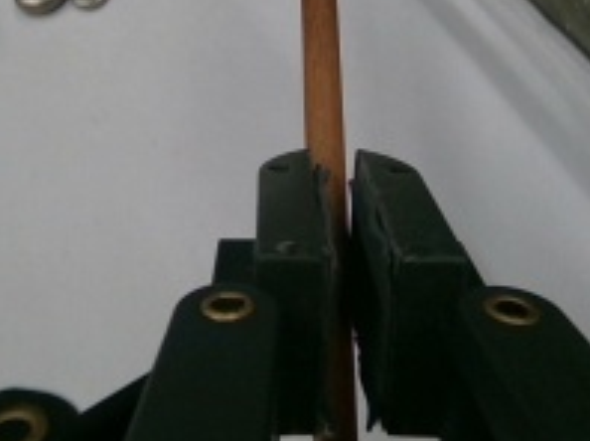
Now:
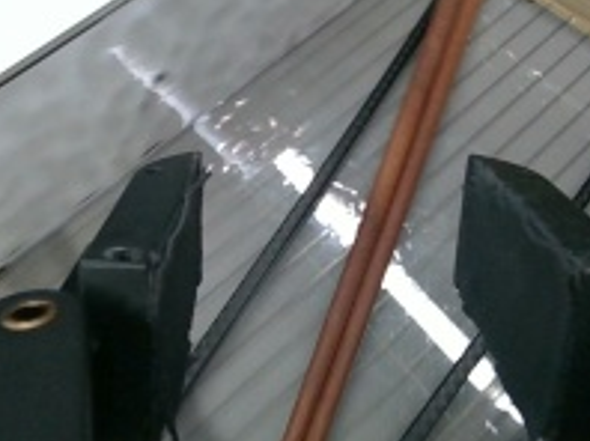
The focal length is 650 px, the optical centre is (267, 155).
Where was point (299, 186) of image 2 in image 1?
out of view
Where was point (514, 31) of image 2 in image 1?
out of view
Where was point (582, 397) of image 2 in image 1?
on the gripper
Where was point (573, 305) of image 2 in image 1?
on the gripper
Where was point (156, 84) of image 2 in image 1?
out of view
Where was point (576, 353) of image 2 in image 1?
on the gripper
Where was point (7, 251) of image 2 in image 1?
out of view
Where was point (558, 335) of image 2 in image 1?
on the gripper
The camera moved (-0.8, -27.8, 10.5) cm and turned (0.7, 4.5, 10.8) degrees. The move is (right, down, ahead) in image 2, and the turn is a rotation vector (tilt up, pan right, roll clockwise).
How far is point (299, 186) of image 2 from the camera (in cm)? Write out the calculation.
Same point in image 1: out of view, so can't triangulate
Depth: about 23.7 cm
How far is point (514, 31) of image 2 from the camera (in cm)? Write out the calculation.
Same point in image 1: out of view, so can't triangulate
Depth: about 26.2 cm
